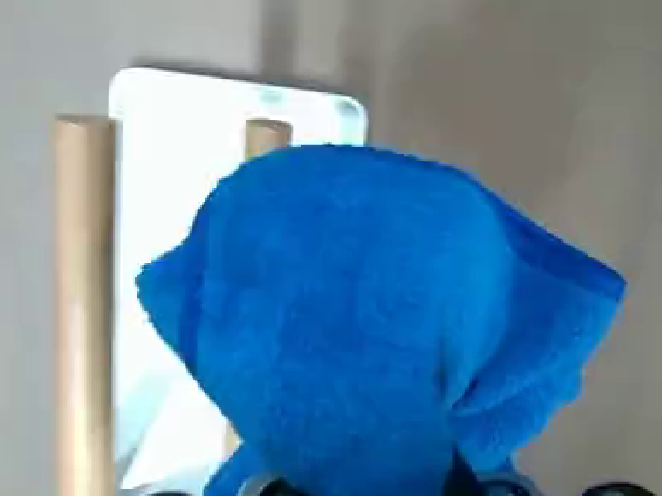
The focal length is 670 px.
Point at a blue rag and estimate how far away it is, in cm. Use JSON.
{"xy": [377, 318], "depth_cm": 12.4}
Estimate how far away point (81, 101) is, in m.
0.280
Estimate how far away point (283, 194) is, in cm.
13.3
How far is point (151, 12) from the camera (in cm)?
27.2
